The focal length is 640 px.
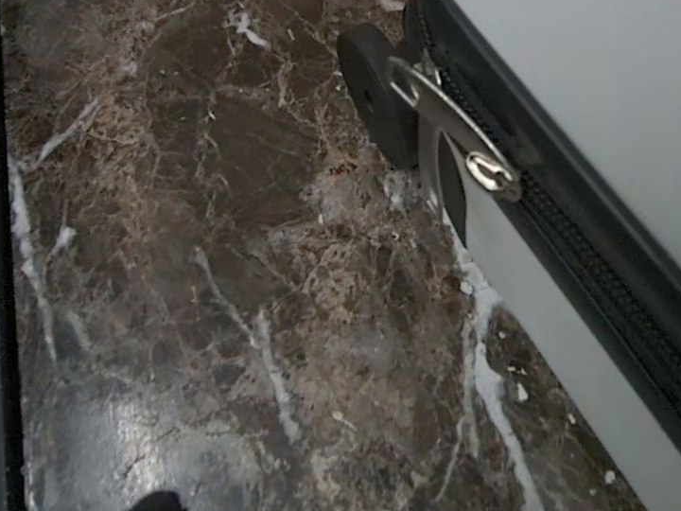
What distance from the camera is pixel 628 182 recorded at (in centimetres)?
10.2

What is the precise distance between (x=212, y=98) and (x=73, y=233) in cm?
7.6

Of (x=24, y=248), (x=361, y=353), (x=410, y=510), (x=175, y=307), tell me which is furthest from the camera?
(x=24, y=248)

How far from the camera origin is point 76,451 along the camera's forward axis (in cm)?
25.0

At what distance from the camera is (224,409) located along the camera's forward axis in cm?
24.6

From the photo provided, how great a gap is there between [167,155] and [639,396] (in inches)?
8.93

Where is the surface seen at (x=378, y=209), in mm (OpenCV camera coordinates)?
(18, -19, 268)

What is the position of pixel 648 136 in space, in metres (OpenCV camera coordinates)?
(0.049, -0.017, 0.093)

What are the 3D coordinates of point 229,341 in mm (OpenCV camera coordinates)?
(-38, 27, 257)

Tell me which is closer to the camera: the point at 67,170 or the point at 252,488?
the point at 252,488

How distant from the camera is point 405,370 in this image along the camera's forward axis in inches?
9.45

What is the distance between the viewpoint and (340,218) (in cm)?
27.0

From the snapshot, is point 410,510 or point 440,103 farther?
point 410,510

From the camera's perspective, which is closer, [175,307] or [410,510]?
[410,510]

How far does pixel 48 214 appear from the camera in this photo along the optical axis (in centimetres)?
29.3

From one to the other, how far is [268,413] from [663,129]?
18.2cm

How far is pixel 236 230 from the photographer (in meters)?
0.28

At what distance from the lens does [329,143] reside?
0.938 feet

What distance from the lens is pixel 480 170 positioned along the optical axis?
5.50 inches

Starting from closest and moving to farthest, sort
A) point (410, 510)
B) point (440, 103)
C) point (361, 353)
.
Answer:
point (440, 103)
point (410, 510)
point (361, 353)

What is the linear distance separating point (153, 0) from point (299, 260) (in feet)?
0.54

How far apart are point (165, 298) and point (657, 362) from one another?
19.7 cm

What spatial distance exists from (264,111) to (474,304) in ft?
0.42
